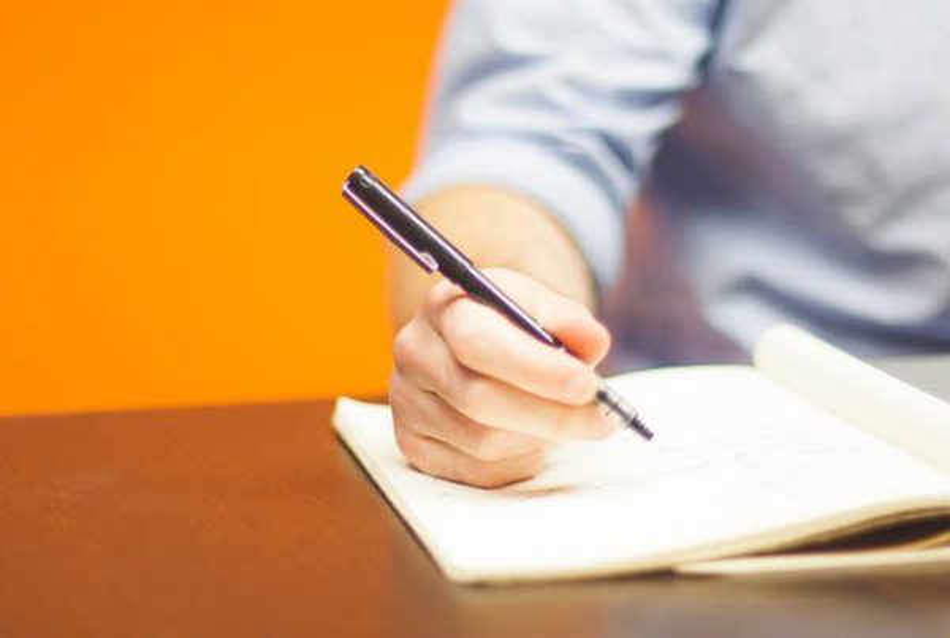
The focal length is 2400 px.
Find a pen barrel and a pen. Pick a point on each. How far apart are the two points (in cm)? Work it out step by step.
Pen barrel: at (504, 304), depth ≈ 77.4 cm
Pen: at (458, 271), depth ≈ 78.6 cm
Offset in the image plane ≈ 1.8 cm
Depth offset = 78.6 - 77.4 = 1.2 cm
Total distance = √(offset in the image plane² + depth offset²) = √(1.8² + 1.2²) = 2.2 cm
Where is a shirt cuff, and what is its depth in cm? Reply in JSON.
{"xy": [535, 187], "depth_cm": 105.2}
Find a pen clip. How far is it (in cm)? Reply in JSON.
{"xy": [391, 231], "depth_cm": 80.2}
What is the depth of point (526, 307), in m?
0.789
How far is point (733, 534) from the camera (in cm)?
71.4
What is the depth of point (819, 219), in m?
1.123
